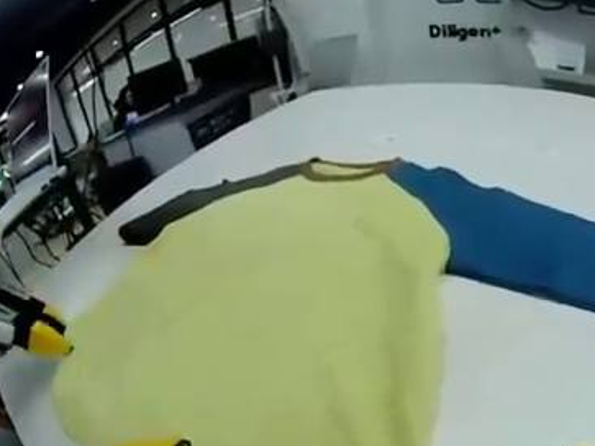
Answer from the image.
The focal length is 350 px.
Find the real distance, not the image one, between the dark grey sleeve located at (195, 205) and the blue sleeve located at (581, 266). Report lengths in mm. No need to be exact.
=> 442 millimetres
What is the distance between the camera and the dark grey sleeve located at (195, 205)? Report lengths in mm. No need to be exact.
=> 461 millimetres
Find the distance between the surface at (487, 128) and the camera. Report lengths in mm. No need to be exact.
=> 502 millimetres
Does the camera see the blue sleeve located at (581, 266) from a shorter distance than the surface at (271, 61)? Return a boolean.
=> true
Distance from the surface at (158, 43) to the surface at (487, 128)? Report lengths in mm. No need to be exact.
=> 4682 millimetres
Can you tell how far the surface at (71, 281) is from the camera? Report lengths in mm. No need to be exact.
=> 430 millimetres
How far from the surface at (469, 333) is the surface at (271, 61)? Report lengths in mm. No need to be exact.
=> 2760 millimetres
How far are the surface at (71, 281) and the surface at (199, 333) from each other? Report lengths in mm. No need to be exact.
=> 316 millimetres
